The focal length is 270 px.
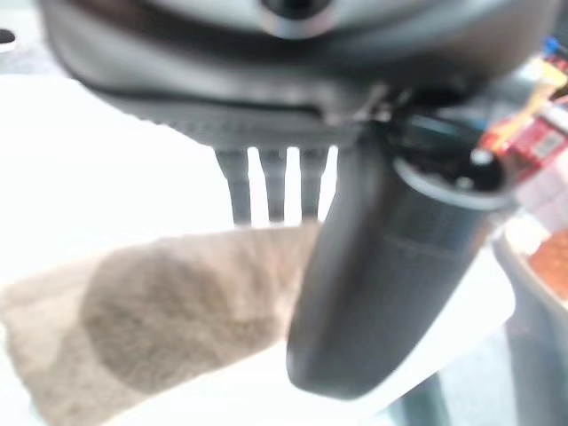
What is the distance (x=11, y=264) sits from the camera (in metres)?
0.130

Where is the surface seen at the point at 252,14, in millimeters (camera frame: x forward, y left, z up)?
(39, 6, 30)

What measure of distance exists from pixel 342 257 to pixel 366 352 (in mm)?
28

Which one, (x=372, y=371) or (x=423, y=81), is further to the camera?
(x=372, y=371)

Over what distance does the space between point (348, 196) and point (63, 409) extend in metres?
0.126

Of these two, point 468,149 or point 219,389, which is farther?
point 219,389

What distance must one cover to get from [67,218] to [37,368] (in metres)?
0.085

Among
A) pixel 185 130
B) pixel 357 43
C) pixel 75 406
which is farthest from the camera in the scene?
pixel 75 406

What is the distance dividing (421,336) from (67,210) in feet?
0.621

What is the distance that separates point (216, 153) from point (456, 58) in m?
0.087

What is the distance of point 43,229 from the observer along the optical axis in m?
0.145

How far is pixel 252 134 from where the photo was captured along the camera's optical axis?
6.6cm

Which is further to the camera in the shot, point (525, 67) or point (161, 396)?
point (161, 396)

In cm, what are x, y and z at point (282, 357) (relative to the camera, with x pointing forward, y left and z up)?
(11.5, 0.6, -5.6)

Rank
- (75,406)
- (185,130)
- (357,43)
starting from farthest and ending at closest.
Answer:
1. (75,406)
2. (185,130)
3. (357,43)

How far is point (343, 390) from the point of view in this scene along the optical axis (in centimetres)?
8.4

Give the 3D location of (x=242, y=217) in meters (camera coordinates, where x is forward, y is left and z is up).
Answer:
(0.139, 0.028, 0.004)

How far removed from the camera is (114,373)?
104mm

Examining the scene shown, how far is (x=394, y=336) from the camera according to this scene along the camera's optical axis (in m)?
0.068

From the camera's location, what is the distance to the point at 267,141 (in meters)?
0.070

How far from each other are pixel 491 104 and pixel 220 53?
0.164 feet

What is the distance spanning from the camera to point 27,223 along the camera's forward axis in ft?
0.469

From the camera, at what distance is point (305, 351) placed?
82 millimetres
